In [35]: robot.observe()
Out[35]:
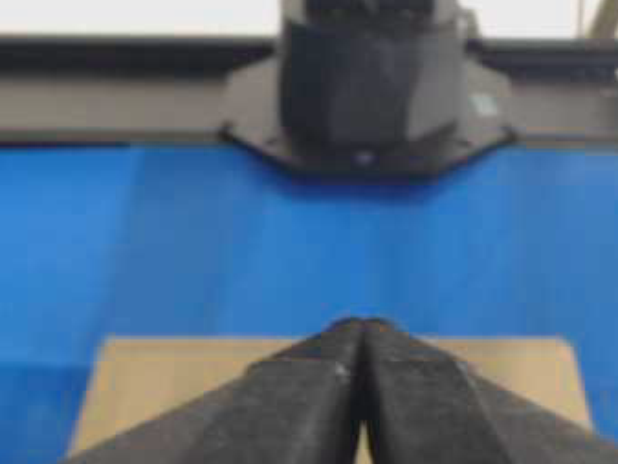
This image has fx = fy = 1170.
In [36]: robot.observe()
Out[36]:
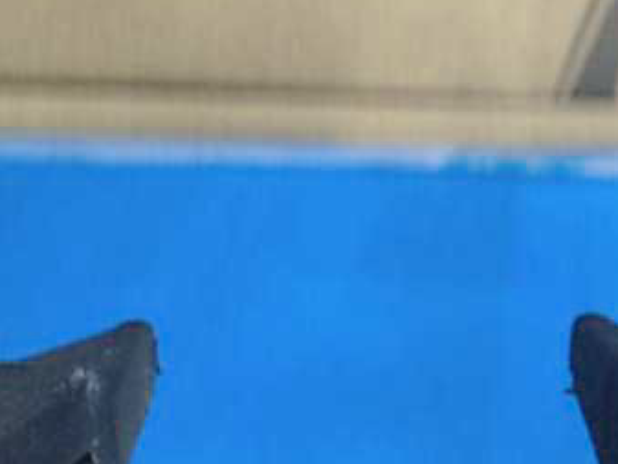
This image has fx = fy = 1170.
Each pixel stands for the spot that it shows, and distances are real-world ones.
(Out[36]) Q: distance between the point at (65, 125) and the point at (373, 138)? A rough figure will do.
4 centimetres
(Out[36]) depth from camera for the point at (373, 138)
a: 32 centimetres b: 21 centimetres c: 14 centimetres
c
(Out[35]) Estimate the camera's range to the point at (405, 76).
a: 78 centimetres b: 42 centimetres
a
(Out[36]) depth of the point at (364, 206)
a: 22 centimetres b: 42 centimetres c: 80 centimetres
a
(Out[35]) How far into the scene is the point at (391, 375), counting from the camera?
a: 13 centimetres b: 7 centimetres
a
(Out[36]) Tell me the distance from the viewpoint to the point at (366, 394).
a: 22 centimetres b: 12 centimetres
a
